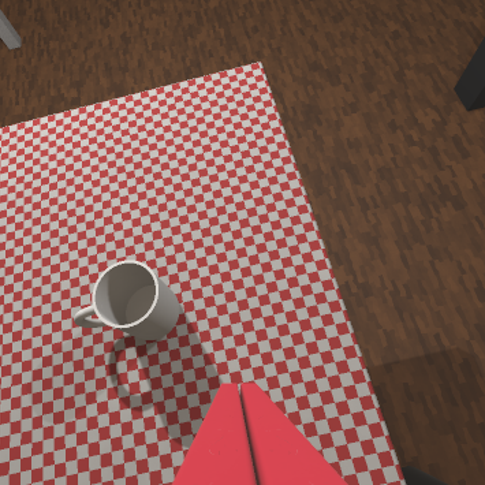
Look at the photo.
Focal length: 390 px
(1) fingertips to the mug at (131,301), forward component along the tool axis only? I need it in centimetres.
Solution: 36.7 cm
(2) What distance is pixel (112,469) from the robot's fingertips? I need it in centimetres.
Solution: 38.3 cm
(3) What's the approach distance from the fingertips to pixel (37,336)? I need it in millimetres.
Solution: 369 mm
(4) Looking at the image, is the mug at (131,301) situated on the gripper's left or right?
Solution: left
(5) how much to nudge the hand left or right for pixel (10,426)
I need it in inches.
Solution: left by 9.3 in
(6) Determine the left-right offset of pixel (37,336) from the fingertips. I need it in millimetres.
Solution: left by 222 mm
